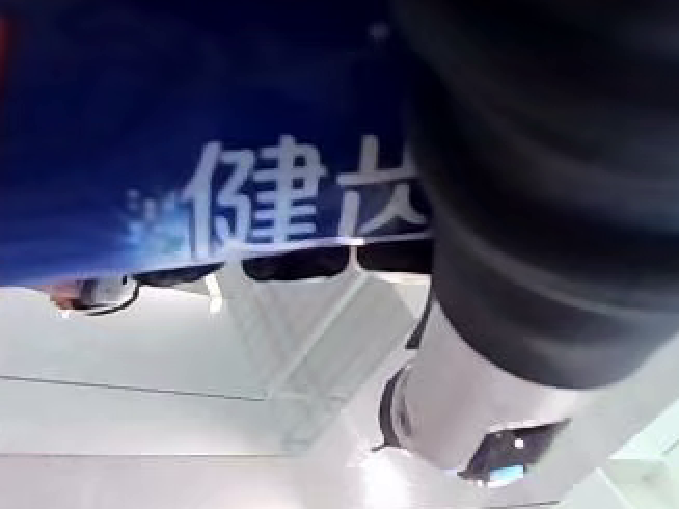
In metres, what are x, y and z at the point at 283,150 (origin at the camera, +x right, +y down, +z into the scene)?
(-0.007, -0.014, 0.082)

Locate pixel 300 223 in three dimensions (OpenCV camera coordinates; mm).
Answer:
(-5, -4, 88)

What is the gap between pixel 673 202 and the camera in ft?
0.21

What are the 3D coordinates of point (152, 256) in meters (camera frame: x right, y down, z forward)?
(-0.026, 0.000, 0.090)

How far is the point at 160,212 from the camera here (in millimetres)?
84

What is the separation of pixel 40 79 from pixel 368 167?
0.04 meters

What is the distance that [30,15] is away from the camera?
73 millimetres

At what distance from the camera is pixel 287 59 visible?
3.06 inches

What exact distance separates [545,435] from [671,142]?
4.61 inches

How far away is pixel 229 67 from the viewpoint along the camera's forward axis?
7.7 centimetres

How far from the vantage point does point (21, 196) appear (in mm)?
79

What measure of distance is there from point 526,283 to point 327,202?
29mm

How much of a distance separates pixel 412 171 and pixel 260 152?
2.0cm

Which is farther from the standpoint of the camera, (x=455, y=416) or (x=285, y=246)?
(x=455, y=416)

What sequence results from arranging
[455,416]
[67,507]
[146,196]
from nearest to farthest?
[146,196] < [455,416] < [67,507]

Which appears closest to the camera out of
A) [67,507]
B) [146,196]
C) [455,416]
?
[146,196]

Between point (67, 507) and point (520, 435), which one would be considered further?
point (67, 507)

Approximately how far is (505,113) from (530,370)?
55 millimetres

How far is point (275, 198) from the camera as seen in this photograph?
8.5 centimetres

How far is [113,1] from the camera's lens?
0.07 metres

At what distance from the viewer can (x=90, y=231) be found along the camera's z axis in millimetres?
83
